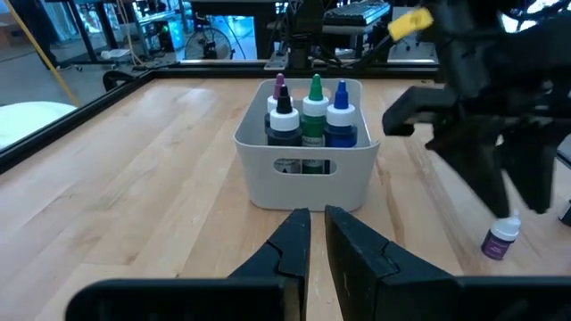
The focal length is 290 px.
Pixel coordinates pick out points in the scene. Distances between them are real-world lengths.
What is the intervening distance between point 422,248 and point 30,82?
13.255 feet

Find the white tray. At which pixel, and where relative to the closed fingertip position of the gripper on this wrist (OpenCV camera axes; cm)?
[307,174], offset (0.8, -0.9, 15.8)

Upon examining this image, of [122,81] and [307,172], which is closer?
[307,172]

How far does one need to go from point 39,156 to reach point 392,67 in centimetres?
70.1

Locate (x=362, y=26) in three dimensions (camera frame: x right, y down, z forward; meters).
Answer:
(0.218, -0.401, 0.837)

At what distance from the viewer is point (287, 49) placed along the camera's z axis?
2.285 feet

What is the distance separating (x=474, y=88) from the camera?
203 mm

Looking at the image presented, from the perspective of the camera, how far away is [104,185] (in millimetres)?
347

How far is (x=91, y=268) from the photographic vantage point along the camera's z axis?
0.245 meters

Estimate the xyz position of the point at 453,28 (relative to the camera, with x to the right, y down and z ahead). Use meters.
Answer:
(0.126, -0.104, 0.218)

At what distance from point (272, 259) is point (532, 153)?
242 mm

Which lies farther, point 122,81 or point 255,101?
point 122,81

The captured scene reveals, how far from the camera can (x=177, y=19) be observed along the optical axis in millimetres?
3969

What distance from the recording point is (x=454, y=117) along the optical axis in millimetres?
209

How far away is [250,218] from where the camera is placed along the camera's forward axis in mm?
293

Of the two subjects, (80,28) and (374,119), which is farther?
(80,28)

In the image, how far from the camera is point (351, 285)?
0.076m

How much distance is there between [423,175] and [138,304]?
35.9cm
